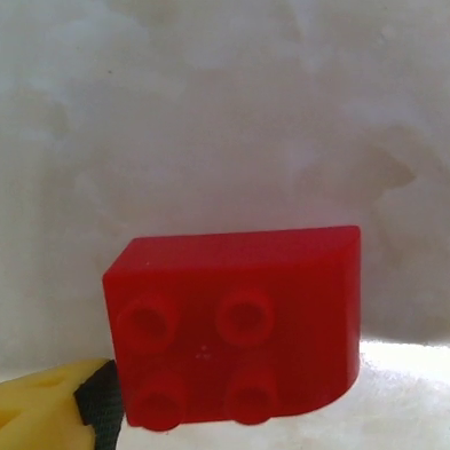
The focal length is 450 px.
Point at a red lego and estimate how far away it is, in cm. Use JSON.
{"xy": [235, 326], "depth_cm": 7.7}
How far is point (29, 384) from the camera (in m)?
0.078
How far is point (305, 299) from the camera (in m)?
0.078
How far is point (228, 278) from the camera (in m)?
0.076
